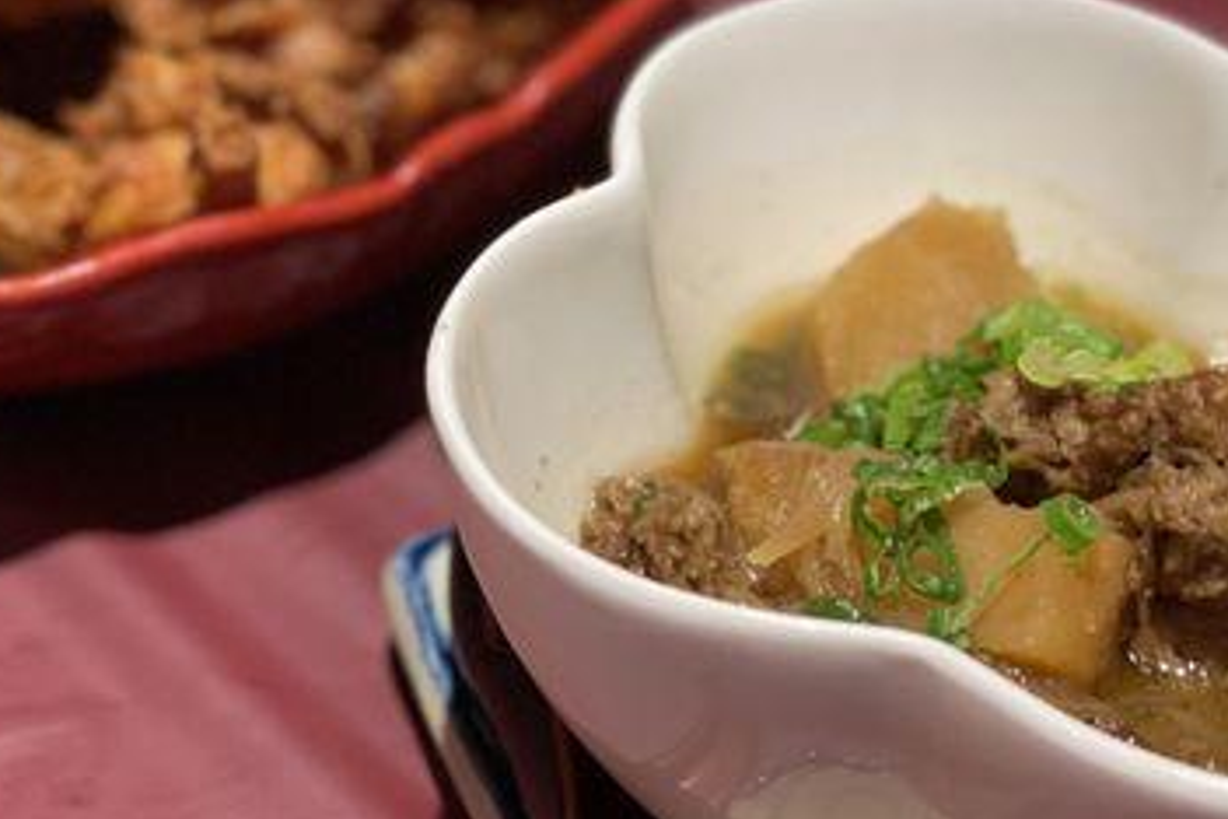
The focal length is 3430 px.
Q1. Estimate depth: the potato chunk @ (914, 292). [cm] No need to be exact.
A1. roughly 43 cm

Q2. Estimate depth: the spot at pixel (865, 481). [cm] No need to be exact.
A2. roughly 39 cm

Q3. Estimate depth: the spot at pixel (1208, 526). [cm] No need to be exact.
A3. roughly 38 cm

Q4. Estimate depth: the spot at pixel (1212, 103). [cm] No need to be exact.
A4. roughly 44 cm

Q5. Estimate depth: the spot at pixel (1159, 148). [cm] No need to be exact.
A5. roughly 44 cm

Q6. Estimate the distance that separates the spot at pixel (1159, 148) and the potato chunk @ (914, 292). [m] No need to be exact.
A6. roughly 0.04 m

